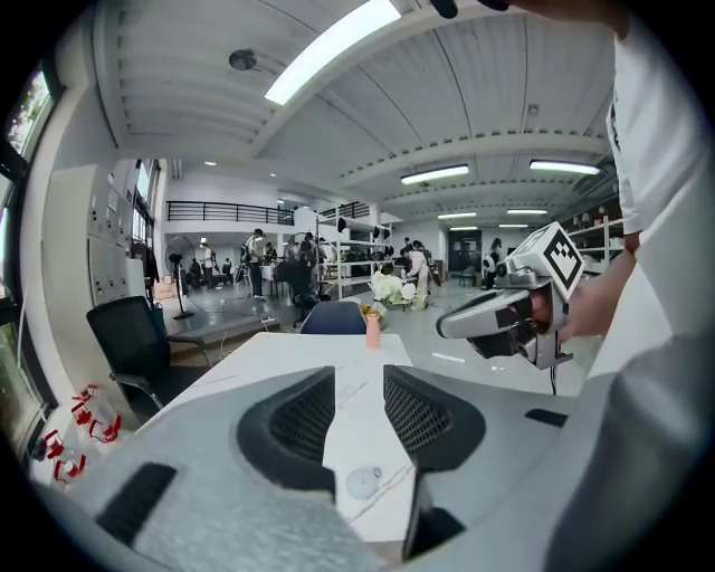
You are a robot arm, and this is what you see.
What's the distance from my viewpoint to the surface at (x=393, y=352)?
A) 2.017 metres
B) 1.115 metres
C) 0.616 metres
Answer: C
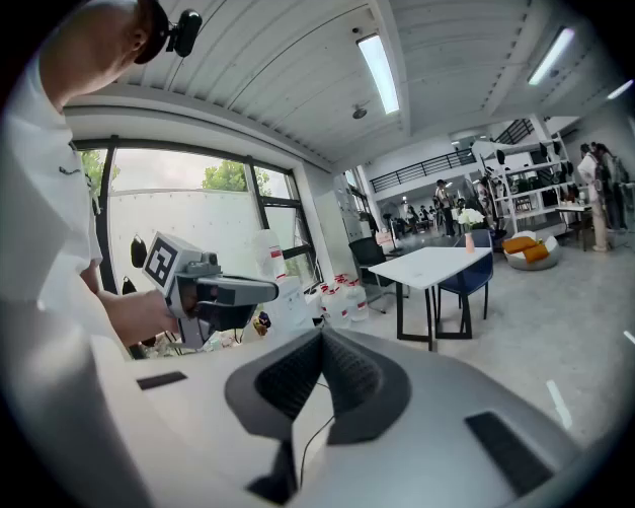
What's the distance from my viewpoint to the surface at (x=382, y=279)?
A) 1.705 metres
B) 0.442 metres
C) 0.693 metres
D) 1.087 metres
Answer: A
